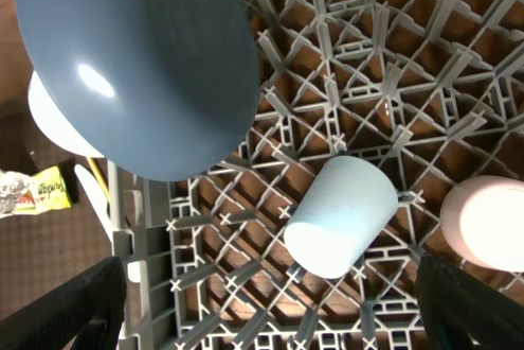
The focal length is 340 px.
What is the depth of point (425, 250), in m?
0.328
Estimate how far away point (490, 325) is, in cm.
6.1
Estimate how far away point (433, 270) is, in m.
0.082
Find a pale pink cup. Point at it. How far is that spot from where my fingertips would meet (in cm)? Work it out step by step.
Where the fingertips would meet: at (267, 283), depth ~ 9.5 cm
Pale pink cup: at (502, 219), depth ~ 21.9 cm
Ahead = object depth - fingertip depth = 21.9 - 9.5 = 12.4 cm
Right of the fingertips ~ 15.1 cm
Down from the fingertips ~ 0.5 cm
Distance = sqrt(ahead**2 + right**2 + down**2) = sqrt(12.4**2 + 15.1**2 + 0.5**2) = 19.5 cm
